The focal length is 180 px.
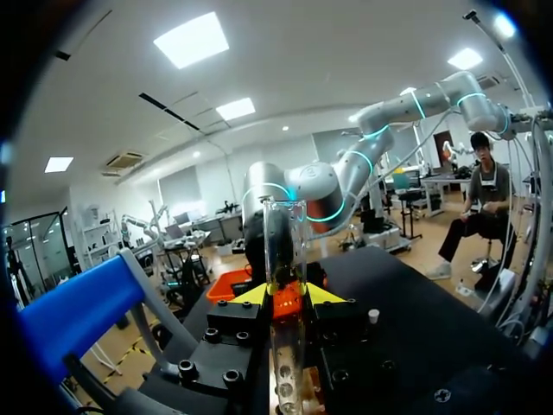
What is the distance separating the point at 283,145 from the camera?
503.6 centimetres

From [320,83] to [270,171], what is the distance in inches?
115.10

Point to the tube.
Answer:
(284,260)

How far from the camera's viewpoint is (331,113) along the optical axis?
3626mm

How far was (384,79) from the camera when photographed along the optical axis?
2179 mm

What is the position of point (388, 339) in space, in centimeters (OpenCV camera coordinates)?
(18.9, 22.6, 24.1)

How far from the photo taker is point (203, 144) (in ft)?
12.084

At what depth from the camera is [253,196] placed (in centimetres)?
34.2

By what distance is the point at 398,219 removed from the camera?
3.196 m

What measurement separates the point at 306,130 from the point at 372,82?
8.430 feet

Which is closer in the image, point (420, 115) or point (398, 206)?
point (420, 115)

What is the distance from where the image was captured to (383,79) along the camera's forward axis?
7.172ft

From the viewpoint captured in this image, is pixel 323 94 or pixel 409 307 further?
pixel 323 94

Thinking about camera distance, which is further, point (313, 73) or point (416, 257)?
point (313, 73)

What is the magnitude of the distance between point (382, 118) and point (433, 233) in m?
2.564

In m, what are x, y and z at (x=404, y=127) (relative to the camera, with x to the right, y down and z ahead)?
(3.868, -2.887, 4.515)

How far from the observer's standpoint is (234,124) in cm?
337.6

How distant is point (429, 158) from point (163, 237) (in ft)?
19.957
